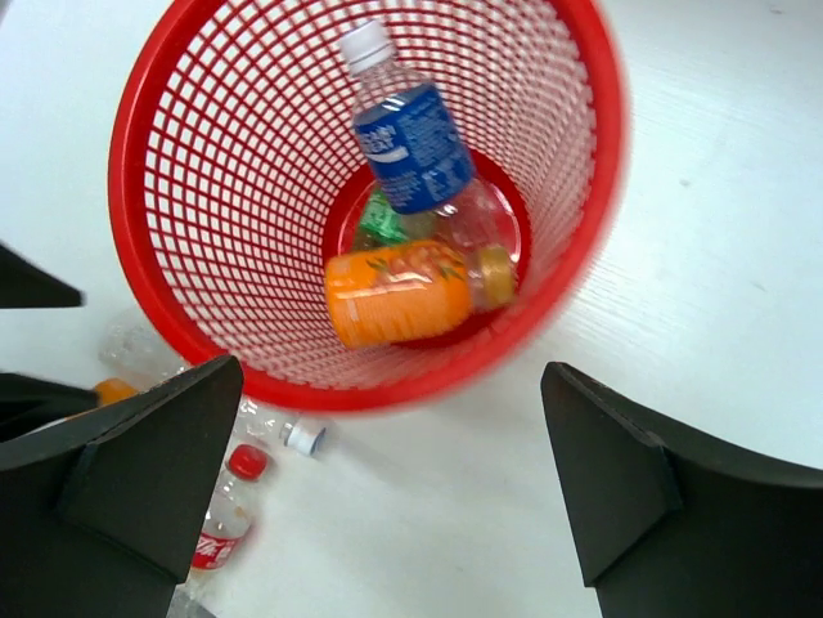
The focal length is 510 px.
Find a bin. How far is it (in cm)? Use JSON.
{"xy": [126, 169], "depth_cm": 26.4}
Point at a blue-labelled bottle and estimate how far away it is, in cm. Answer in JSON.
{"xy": [412, 147], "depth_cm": 30.9}
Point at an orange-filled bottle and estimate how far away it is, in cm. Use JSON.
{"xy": [405, 294], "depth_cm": 32.1}
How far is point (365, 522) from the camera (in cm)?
43.1
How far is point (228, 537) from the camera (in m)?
0.41
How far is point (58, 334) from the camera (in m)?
0.53
